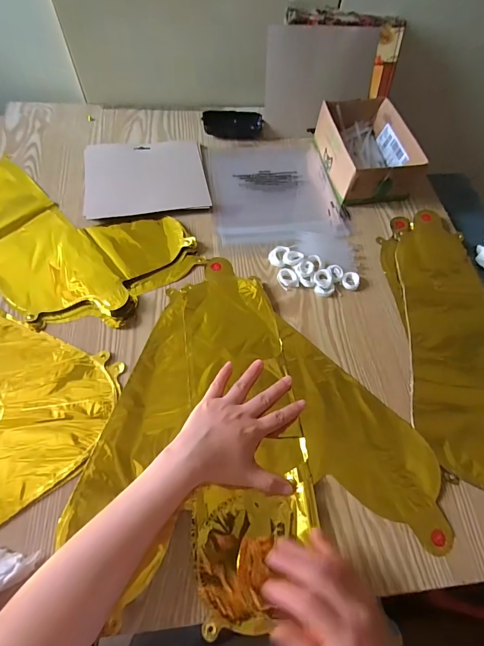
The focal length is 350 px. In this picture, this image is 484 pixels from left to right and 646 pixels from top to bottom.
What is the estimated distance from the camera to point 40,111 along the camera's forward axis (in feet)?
2.198

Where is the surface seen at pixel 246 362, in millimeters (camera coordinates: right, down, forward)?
(6, 51, 441)

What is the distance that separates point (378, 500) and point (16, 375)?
436 millimetres

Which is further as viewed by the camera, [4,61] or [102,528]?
[4,61]

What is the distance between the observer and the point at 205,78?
0.682 metres

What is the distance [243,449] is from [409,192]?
0.509 m

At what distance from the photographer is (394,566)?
344 mm

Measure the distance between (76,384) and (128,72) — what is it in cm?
57.5

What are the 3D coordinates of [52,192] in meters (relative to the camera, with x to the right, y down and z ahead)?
(-0.311, -0.213, 0.570)

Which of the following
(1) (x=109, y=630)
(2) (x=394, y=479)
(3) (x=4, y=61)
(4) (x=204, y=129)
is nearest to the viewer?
(1) (x=109, y=630)

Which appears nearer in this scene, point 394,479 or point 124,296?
point 394,479

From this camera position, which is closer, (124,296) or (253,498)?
(253,498)

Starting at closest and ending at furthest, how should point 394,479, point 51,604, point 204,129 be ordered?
point 51,604 → point 394,479 → point 204,129

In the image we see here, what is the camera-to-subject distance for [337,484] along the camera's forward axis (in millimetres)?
379

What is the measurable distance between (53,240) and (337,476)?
0.502m

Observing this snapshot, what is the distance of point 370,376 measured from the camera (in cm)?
44.3

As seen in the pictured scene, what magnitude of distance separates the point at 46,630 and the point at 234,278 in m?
0.402

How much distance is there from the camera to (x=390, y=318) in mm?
488

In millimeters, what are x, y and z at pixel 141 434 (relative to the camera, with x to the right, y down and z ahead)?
(-113, 126, 394)

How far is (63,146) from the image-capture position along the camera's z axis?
627 mm

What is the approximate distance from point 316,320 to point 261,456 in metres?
0.195

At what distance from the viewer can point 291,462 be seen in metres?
0.382

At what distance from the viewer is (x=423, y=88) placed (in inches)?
32.22
